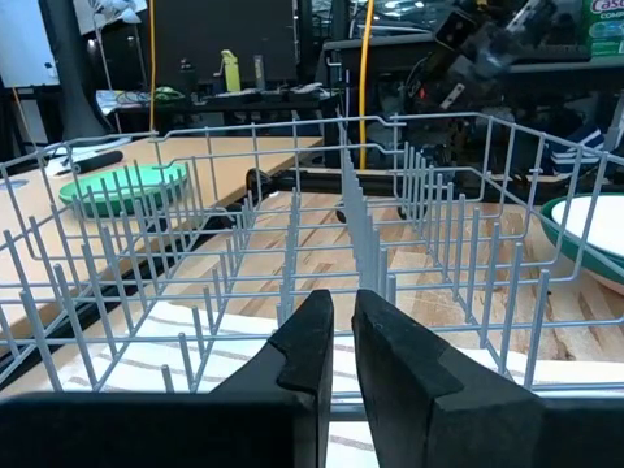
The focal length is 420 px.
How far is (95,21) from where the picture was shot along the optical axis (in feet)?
11.88

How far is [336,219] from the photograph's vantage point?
0.69 meters

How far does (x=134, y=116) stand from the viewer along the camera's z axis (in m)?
2.44

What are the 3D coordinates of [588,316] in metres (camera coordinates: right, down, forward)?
(0.264, 0.079, 0.410)

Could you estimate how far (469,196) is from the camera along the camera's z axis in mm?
726

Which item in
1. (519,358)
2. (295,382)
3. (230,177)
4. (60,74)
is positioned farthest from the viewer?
(60,74)

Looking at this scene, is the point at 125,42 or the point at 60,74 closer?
the point at 60,74

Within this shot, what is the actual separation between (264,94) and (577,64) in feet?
4.92

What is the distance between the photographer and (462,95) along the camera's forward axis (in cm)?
59.5

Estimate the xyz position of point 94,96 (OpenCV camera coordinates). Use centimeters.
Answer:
(-106.9, -67.3, 201.8)

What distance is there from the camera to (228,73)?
2.57 m

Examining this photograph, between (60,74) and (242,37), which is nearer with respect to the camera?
(60,74)

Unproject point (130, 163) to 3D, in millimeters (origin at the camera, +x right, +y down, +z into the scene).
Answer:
(-537, -209, 1223)

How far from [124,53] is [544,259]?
404.1 cm

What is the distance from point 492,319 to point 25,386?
43.0 cm

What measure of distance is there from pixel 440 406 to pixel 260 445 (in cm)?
2.9

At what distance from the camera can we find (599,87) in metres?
0.96

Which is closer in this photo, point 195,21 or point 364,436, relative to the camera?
point 364,436

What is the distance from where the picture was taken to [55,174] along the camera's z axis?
1.08 metres

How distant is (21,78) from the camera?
3511 millimetres

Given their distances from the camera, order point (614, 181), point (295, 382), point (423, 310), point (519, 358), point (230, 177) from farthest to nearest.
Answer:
point (230, 177)
point (614, 181)
point (423, 310)
point (519, 358)
point (295, 382)

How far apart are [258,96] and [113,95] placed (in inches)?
38.66

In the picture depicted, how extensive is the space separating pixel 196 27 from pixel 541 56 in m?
3.08
